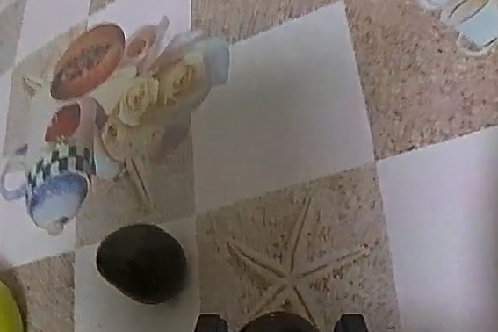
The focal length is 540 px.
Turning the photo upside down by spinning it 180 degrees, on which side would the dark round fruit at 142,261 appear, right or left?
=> Right
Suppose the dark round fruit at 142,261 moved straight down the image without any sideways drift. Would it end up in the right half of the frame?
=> No
